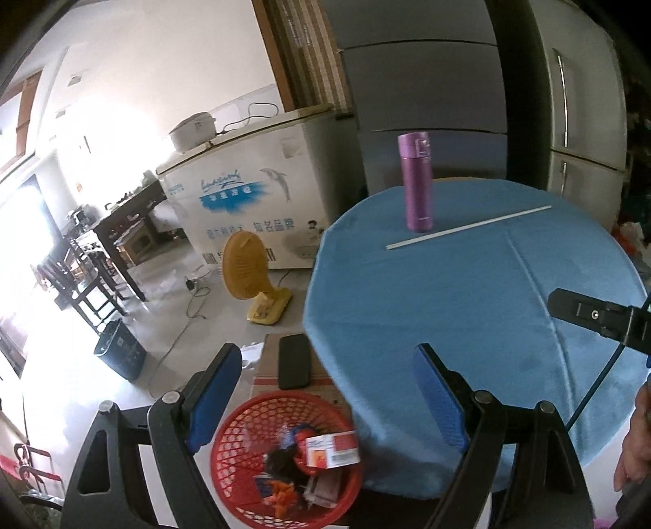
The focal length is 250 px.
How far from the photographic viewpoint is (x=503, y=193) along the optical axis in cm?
59.8

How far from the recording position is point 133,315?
1640mm

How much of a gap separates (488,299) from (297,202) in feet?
3.229

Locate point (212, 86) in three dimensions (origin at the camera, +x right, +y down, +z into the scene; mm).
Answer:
(-855, -1452, 1317)

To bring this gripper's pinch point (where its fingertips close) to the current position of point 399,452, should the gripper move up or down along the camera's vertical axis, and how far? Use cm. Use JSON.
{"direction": "down", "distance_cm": 17.7}

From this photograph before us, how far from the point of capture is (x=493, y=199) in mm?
580

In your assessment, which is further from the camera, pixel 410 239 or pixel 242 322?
pixel 242 322

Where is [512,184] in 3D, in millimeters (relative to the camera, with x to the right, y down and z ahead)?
(643, -330, 638)

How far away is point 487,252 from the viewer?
1.409 ft

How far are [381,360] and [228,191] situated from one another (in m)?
1.206

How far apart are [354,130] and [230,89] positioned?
0.983 metres

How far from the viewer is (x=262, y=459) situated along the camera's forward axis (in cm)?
38.0

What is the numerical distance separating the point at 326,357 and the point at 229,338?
103.6 cm

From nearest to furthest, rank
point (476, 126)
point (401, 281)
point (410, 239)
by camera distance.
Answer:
point (401, 281)
point (410, 239)
point (476, 126)

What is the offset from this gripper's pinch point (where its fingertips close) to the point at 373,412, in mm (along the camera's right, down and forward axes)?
(59, 128, 143)

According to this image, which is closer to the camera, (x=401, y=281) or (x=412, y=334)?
(x=412, y=334)

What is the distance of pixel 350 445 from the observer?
265 mm

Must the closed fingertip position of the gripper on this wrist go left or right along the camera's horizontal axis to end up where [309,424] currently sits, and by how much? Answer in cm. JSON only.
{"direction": "left", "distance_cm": 3.0}

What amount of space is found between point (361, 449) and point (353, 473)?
0.037 m

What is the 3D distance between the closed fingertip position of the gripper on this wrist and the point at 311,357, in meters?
0.455

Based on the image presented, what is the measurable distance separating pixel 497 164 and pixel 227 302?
1.571 meters

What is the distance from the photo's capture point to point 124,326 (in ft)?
3.603

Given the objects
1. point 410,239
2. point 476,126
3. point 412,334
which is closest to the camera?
point 412,334

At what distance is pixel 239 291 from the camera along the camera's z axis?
112.4 cm

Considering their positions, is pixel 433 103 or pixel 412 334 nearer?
pixel 412 334

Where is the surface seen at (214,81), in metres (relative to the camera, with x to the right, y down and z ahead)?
(-0.828, -1.476, 1.284)

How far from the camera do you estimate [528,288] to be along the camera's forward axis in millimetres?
336
